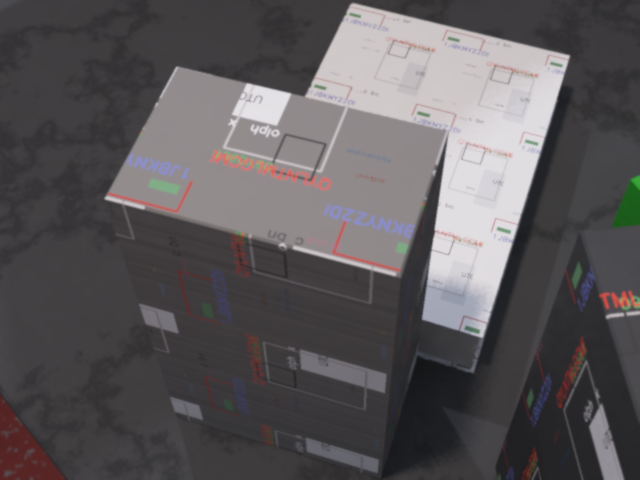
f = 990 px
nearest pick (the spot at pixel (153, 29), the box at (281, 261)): The box at (281, 261).
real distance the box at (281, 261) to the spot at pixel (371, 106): 8.5 in.
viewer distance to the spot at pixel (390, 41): 21.0 in.
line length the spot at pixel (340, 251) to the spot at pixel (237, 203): 1.4 in.
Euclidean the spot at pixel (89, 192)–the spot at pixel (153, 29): 4.8 in.
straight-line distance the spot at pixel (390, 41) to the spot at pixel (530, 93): 3.2 in.
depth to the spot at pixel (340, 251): 11.8 in.
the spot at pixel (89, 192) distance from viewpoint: 20.6 in.
